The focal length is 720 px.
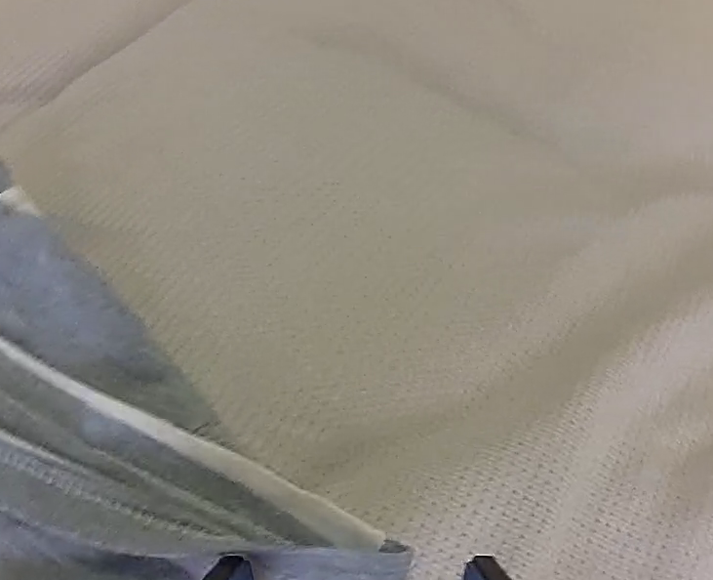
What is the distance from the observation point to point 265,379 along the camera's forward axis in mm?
186

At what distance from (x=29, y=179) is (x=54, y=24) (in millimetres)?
100

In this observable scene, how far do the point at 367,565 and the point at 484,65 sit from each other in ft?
0.654

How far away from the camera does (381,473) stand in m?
0.164

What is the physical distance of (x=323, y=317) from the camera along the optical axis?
0.651 ft

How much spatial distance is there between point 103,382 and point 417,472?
7.7cm

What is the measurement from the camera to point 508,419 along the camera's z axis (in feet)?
0.563

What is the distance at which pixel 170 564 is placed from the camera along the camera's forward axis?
13.6 centimetres

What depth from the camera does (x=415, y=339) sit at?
192 millimetres

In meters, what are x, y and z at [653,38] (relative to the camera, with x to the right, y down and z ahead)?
(0.128, -0.113, 0.285)

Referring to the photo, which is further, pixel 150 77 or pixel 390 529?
pixel 150 77

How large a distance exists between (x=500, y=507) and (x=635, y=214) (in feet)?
0.375

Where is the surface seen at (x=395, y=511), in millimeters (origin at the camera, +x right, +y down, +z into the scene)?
(9, 49, 157)

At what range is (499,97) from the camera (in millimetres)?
256

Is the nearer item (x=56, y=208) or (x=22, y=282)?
(x=22, y=282)

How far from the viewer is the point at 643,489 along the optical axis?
0.529ft

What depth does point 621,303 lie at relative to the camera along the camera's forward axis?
19.7 cm

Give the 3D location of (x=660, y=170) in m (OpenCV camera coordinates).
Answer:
(0.106, -0.045, 0.237)

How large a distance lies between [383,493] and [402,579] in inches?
1.09

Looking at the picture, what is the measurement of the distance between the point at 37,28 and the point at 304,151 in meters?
0.153
